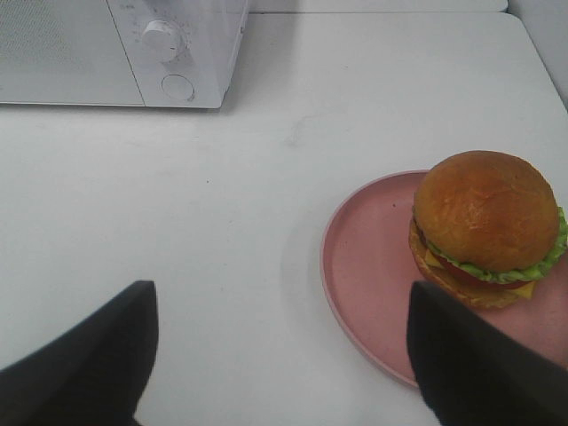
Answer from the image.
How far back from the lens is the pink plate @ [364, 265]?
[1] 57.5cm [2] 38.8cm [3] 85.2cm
2
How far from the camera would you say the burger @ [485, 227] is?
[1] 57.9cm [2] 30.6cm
2
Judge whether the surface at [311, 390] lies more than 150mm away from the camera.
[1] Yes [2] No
1
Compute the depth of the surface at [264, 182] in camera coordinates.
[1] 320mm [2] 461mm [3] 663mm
2
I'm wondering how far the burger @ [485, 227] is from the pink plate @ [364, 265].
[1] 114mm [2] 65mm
1
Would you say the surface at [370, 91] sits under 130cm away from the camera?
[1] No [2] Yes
2
